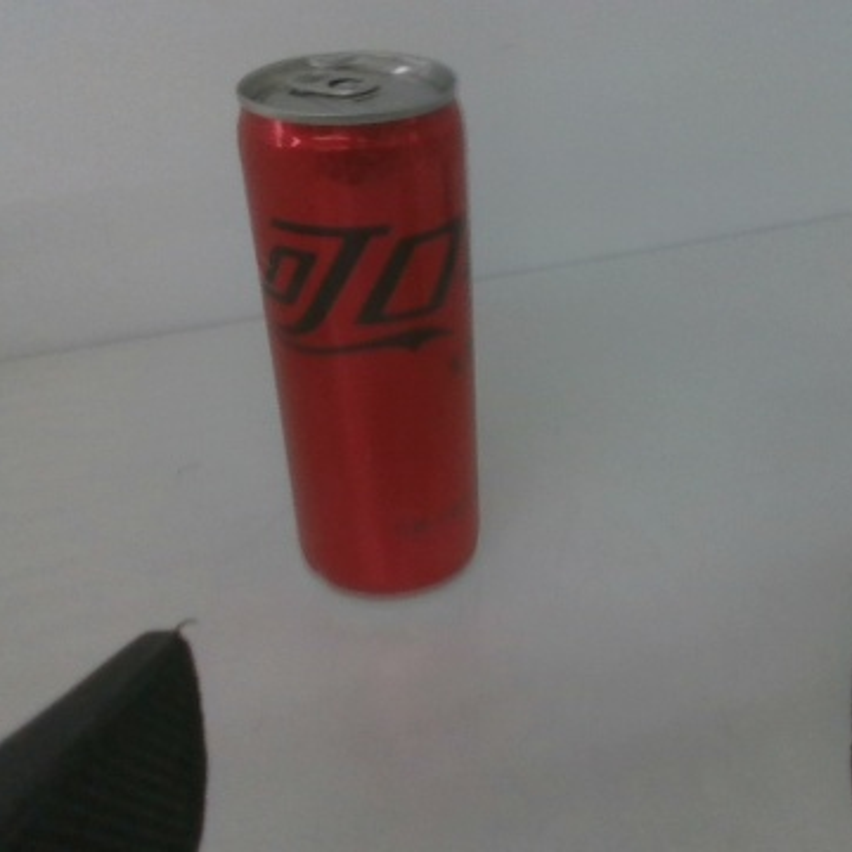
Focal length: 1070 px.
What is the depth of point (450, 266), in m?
0.268
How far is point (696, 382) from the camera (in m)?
0.439
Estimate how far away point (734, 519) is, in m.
0.360
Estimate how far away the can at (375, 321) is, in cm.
27.5
